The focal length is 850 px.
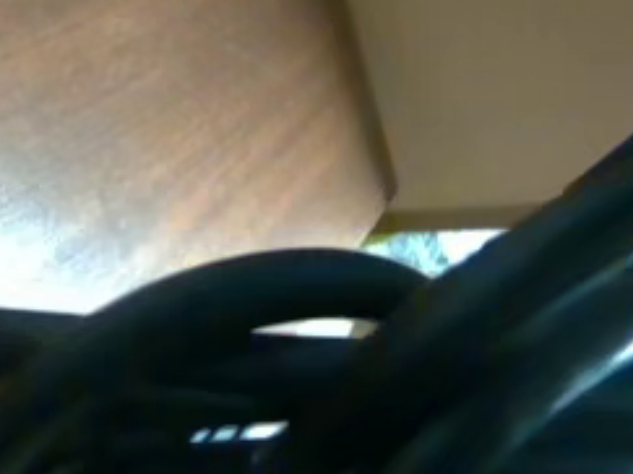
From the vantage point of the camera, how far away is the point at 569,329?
9.2 cm

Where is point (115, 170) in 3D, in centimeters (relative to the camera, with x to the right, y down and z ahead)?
(-12.8, -4.2, 52.6)

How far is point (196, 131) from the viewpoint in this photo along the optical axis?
1.990 ft

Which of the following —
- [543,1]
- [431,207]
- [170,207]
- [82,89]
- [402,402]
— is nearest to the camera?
[402,402]

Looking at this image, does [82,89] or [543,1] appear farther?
[543,1]

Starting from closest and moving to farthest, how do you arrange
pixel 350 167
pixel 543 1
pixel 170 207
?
1. pixel 170 207
2. pixel 543 1
3. pixel 350 167

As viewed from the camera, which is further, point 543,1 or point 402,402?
point 543,1

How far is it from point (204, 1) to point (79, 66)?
15.4cm

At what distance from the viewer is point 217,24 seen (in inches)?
25.11

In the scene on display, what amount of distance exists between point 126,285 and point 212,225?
106 millimetres

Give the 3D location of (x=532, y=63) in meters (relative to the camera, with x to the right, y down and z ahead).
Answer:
(0.194, -0.160, 0.806)

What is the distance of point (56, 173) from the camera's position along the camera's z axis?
1.571 ft

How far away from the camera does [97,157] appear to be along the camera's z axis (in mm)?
511

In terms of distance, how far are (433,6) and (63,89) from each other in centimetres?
43.6

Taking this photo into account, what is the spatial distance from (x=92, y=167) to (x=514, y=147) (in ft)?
1.563

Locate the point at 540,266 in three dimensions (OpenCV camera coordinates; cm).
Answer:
(2.3, 0.3, 9.3)

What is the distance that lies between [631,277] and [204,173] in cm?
53.0

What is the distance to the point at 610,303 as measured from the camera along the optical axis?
0.094 meters

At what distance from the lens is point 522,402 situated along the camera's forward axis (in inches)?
3.47

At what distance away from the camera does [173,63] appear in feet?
1.918

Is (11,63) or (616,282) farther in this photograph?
(11,63)

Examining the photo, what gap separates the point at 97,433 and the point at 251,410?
16 mm

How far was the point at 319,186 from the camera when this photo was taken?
0.766 meters
